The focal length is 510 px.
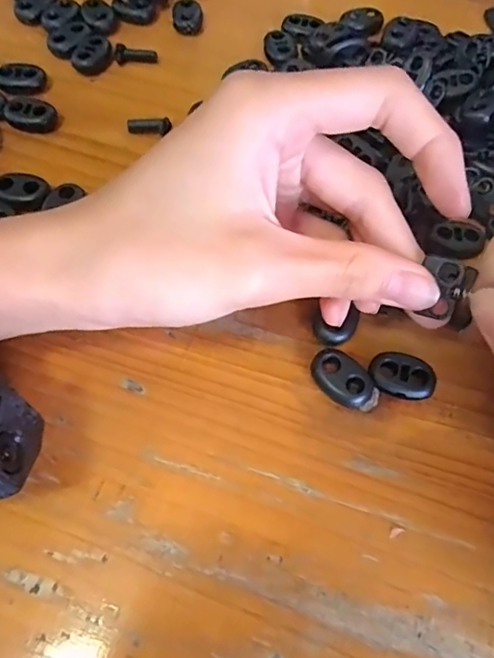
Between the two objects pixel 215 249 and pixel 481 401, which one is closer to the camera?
pixel 215 249

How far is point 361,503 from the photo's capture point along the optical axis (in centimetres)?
15.9

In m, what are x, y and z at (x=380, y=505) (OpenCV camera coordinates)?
(0.042, 0.055, 0.159)

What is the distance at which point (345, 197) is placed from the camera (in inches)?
5.96

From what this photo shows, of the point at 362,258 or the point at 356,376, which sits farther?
the point at 356,376

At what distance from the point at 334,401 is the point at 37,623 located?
109mm

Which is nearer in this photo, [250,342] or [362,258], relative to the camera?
[362,258]

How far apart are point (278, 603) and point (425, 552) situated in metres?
0.05

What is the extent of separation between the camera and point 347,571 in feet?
0.49

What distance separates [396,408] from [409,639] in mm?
67

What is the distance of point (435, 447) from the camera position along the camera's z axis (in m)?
0.17

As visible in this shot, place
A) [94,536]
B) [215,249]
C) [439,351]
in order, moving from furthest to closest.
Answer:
1. [439,351]
2. [94,536]
3. [215,249]

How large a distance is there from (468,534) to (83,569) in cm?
11.5

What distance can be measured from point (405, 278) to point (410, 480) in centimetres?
6.6

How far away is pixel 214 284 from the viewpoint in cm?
13.3

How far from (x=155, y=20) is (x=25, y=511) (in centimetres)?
23.5

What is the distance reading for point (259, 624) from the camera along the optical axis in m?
0.14

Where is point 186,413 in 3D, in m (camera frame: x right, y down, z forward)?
(-0.020, 0.028, 0.172)

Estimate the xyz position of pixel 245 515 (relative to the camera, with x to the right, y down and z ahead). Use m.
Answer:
(0.000, 0.057, 0.157)

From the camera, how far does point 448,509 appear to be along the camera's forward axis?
15.8 cm

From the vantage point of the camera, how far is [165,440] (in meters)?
0.17

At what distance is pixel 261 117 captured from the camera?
0.13 meters

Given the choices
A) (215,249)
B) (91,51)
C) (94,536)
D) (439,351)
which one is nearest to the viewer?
(215,249)
